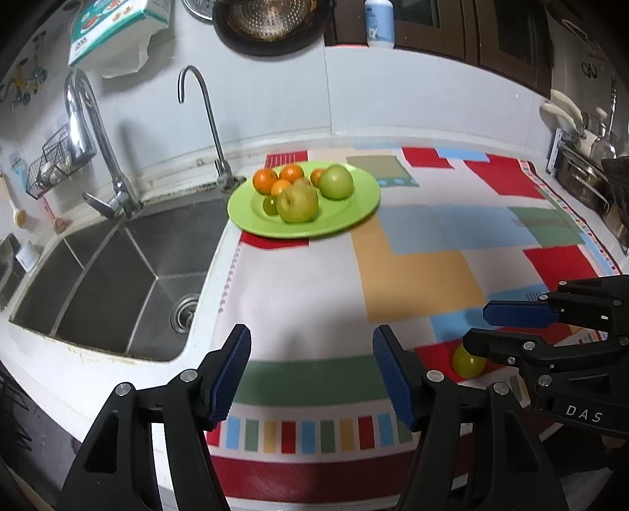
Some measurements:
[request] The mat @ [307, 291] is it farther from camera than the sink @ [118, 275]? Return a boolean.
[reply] False
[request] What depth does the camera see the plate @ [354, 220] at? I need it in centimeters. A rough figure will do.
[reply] Roughly 27 cm.
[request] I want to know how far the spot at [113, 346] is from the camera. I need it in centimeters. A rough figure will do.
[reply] Roughly 38 cm.
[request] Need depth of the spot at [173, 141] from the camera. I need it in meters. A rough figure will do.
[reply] Roughly 0.45 m.
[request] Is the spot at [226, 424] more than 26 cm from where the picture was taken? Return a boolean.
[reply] False
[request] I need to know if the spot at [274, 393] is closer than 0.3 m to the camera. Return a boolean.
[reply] True
